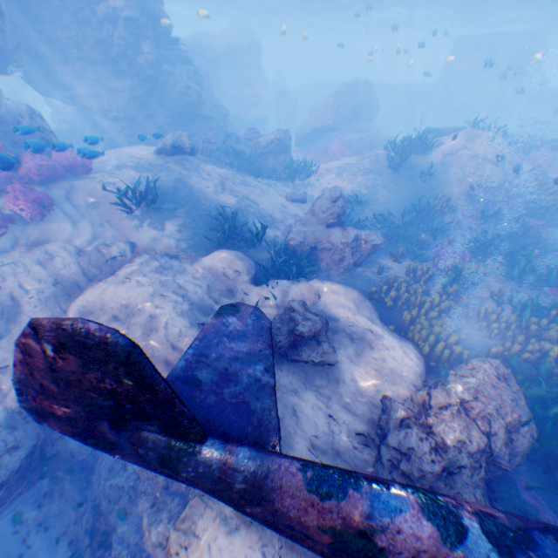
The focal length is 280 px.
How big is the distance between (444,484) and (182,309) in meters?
5.72

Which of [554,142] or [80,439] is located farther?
[554,142]

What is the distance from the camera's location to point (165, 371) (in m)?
5.32

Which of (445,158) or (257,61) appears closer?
(445,158)

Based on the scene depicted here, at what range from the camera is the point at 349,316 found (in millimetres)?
6848

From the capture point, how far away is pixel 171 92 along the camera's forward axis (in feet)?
56.4

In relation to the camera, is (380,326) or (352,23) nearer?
(380,326)

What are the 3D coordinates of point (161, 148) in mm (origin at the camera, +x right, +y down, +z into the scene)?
(-5277, -5865, 12555)

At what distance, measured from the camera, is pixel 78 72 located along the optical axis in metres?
15.1

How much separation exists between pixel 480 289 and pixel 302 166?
1140 cm

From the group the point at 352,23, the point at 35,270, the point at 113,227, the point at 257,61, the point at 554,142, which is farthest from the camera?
the point at 352,23

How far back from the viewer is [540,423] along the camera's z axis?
5355 mm

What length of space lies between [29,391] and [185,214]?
8106 mm

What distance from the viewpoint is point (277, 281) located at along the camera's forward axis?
27.3 ft

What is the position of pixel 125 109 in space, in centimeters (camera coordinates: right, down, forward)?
(-900, -991, 1631)

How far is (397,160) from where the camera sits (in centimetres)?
1580

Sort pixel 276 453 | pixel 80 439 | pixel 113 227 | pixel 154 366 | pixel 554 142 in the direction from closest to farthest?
pixel 154 366 → pixel 276 453 → pixel 80 439 → pixel 113 227 → pixel 554 142

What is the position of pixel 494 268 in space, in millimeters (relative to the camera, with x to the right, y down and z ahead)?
(8085, -408, 10453)

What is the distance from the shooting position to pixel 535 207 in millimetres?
12922

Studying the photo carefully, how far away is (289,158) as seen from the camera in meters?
18.7

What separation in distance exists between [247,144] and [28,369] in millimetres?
18011

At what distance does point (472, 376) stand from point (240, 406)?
399 centimetres

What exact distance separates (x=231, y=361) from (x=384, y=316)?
5487 millimetres
